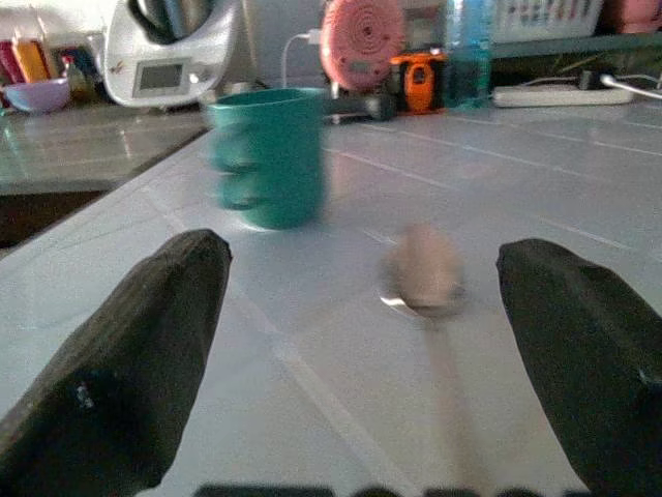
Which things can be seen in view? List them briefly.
Mug, spoon, pink fan, kitchen appliance, power strip, basket, bowl, bottles
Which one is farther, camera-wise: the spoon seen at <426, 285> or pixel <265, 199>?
Pixel <265, 199>.
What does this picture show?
Two dark gripper fingers reach over a pale tiled countertop towards a blurry spoon, with a teal mug and assorted kitchen items behind it.
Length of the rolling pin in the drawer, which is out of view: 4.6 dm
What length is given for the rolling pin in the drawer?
The rolling pin's length is given as 4.6 dm.
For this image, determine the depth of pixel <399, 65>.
62.1 cm.
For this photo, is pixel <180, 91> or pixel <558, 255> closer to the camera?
Pixel <558, 255>.
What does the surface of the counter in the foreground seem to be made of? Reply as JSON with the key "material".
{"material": "tile"}
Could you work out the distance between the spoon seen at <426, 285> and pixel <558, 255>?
13.1 cm.
